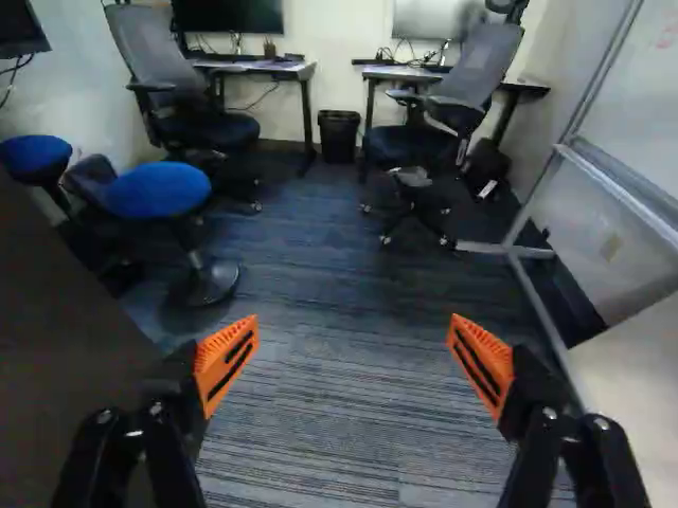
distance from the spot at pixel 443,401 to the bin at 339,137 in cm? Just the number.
214.3

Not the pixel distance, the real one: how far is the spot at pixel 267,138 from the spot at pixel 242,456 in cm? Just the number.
265.4

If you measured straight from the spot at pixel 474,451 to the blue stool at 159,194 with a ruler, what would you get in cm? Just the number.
133.1

